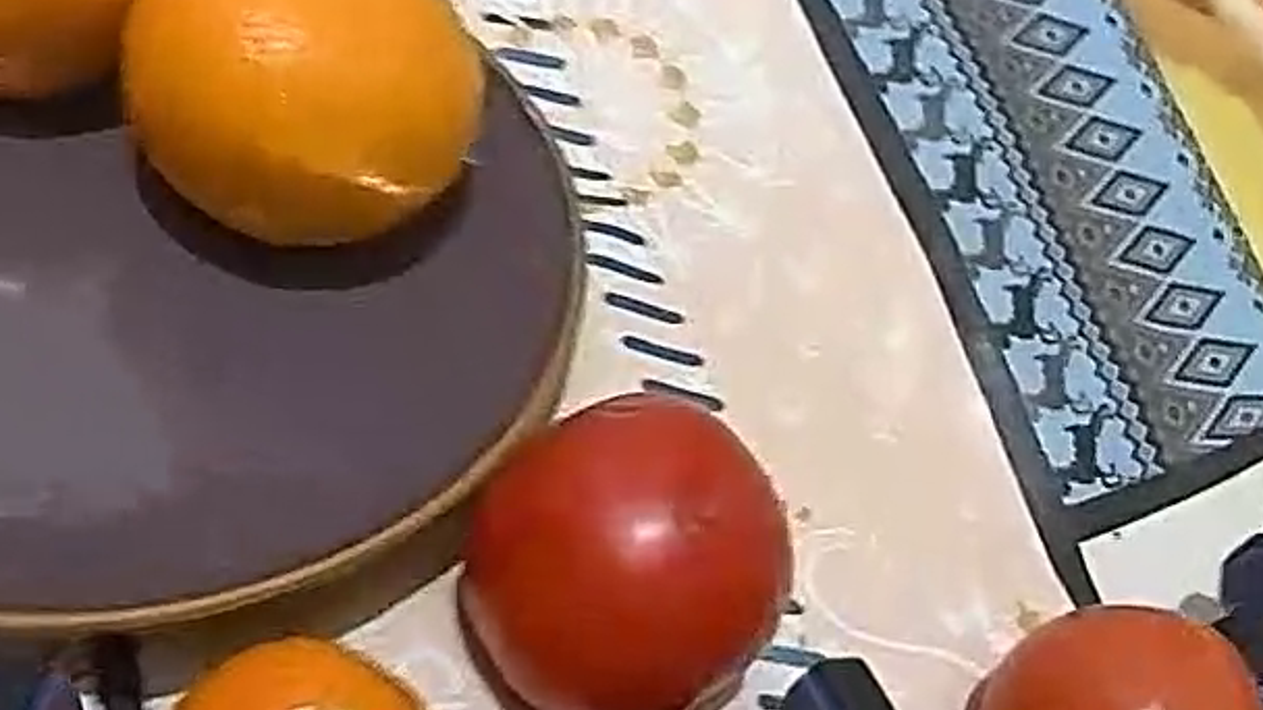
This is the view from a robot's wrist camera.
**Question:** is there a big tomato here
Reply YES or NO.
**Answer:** YES.

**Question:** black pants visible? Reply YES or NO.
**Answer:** NO.

